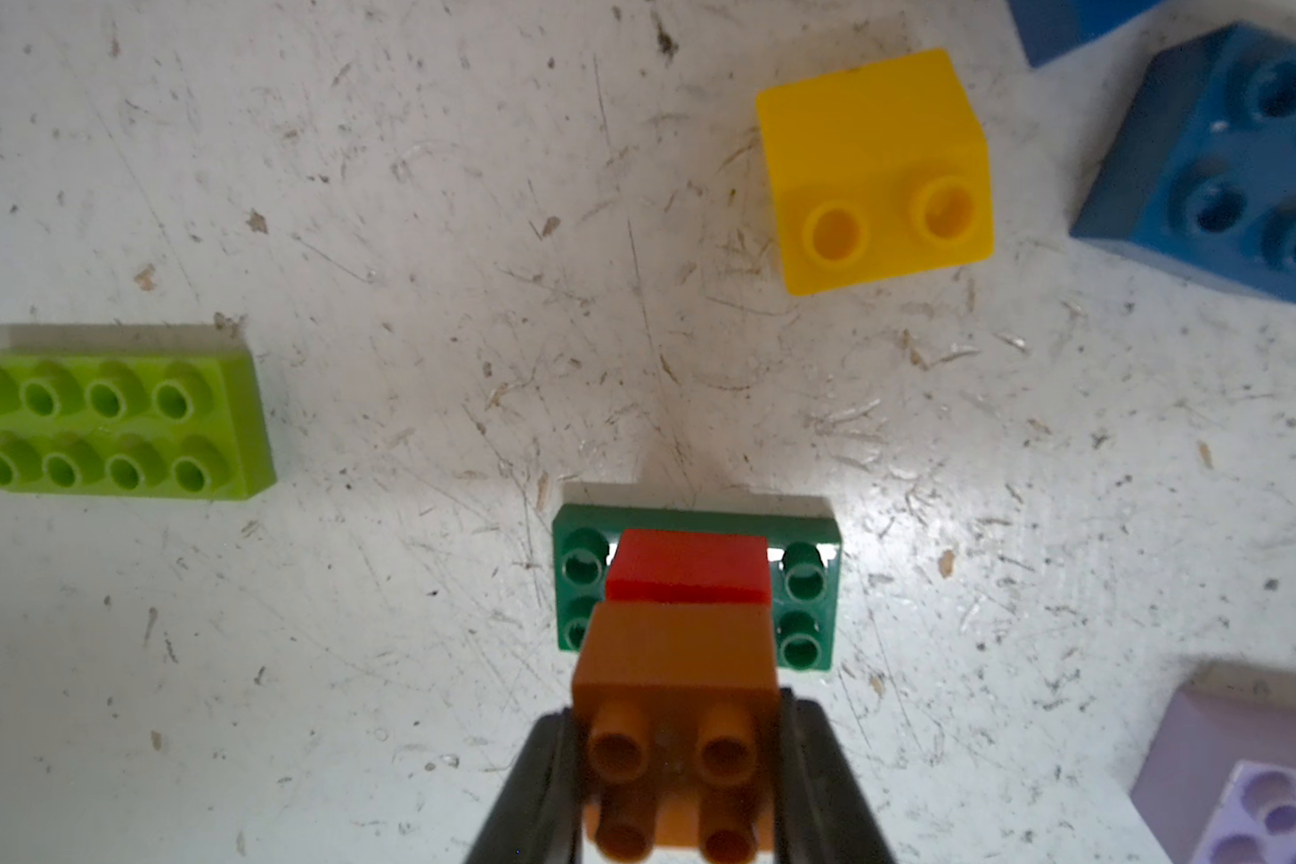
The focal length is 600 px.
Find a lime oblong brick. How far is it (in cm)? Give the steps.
Position in the image: (129, 426)
Edge pixels: (114, 495), (115, 354)
Size in the image = sqrt((115 - 114)^2 + (495 - 354)^2) = 141 px
Actual size: about 3.1 cm
Depth = focal length * actual size / size in the image = 600 * 3.1 / 141 = 13.2 cm
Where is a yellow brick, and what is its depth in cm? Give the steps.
Position in the image: (871, 136)
Edge pixels: (772, 191), (987, 149)
Size in the image = sqrt((987 - 772)^2 + (191 - 149)^2) = 219 px
Actual size: about 3.3 cm
Depth = focal length * actual size / size in the image = 600 * 3.3 / 219 = 9.0 cm
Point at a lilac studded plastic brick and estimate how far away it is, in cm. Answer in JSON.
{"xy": [1263, 804], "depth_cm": 12.0}
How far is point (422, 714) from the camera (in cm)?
16.2
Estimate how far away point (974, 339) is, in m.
0.127
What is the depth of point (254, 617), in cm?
15.9
